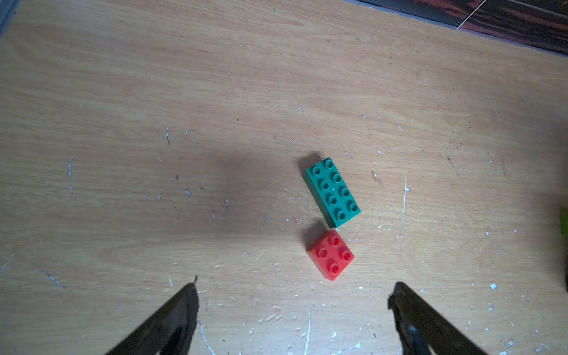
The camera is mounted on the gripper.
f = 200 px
Relative to the gripper, how far over to the left or right is the teal brick at x=332, y=192?
Answer: right: 1.8 inches
How far in front of the tool tip does the teal brick at x=332, y=192 sit along the gripper's axis, ignoring sideways offset?
Answer: 4.6 inches
